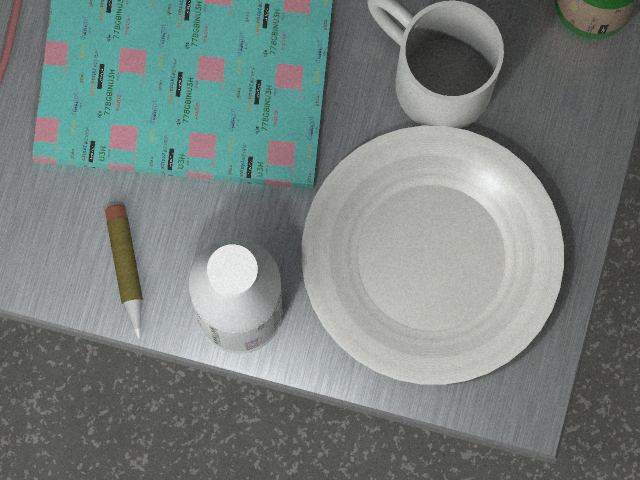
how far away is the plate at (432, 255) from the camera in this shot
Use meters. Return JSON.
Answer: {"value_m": 1.61}
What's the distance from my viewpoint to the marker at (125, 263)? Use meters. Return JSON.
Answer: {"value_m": 1.60}
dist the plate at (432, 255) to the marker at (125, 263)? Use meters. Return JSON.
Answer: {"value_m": 0.20}
